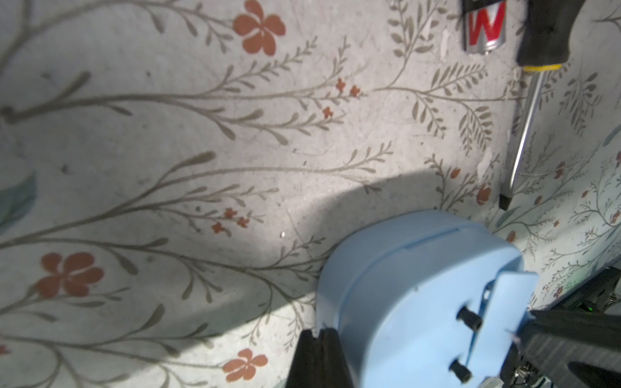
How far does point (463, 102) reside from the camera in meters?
0.113

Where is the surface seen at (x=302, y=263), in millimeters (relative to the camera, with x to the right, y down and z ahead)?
(-3, 27, 103)

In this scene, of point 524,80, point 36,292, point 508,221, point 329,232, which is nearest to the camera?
point 36,292

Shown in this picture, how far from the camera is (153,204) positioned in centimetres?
7.3

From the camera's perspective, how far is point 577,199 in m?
0.193

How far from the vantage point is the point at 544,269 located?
0.208 meters

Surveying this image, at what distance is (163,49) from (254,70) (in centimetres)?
2.3

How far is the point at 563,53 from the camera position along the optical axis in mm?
109

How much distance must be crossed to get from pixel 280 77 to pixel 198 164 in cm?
3.5

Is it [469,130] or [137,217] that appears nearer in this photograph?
[137,217]

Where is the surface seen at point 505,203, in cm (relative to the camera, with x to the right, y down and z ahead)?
(11.7, 0.6, 14.5)

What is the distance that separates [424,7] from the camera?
9.1cm

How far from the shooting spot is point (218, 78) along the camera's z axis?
7.1 centimetres

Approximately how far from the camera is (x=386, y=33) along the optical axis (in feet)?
0.288

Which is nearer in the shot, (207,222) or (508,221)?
(207,222)

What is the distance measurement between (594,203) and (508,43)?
196mm

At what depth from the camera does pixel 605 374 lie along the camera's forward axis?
0.289 feet

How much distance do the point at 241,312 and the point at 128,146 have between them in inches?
2.64

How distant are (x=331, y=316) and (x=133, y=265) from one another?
69 mm

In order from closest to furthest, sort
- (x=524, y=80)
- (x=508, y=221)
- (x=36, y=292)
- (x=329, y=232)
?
(x=36, y=292) < (x=329, y=232) < (x=524, y=80) < (x=508, y=221)

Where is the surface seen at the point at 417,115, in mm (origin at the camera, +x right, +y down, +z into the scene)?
(45, -31, 104)

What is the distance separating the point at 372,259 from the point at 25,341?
0.351ft

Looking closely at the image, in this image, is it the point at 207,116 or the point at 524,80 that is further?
the point at 524,80
